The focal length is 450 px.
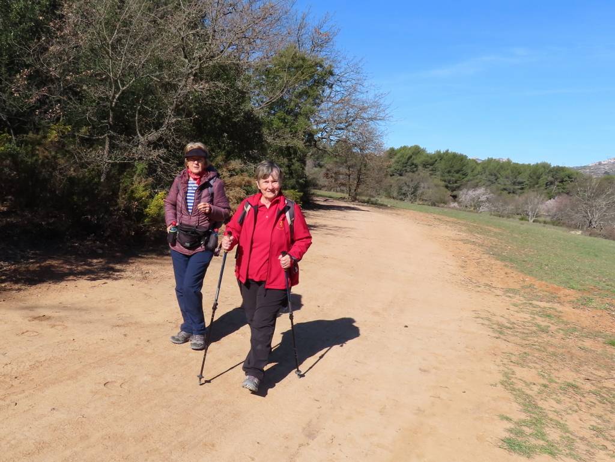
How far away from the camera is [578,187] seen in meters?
54.0

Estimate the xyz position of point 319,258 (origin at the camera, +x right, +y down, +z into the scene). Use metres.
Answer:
(0.29, 0.65, 10.50)

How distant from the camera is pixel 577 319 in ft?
25.8

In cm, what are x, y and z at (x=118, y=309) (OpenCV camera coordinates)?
(-225, 93, 530)

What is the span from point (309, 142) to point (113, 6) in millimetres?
16585

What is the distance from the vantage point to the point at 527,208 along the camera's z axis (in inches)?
2216

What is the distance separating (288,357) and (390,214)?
1050 inches

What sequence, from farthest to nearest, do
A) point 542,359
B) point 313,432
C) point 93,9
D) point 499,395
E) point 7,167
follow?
point 93,9, point 7,167, point 542,359, point 499,395, point 313,432

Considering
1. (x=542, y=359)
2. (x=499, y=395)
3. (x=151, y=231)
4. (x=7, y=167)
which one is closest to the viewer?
(x=499, y=395)

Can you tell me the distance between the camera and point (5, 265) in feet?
20.5

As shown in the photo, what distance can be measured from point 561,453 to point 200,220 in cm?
365

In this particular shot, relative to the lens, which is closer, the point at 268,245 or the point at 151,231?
the point at 268,245

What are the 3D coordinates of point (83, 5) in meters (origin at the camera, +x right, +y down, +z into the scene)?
(-5.27, -5.30, 10.51)

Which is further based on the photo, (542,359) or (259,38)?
(259,38)

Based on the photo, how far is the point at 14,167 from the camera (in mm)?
6992

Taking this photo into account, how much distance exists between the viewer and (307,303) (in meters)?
6.72

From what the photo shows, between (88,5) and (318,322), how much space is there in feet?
31.3

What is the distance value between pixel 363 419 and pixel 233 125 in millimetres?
12370

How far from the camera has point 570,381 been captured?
16.3 ft

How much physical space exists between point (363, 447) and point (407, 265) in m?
8.21

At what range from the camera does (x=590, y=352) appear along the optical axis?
611 cm

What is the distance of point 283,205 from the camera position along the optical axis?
391 centimetres

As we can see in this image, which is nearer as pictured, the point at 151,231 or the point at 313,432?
the point at 313,432
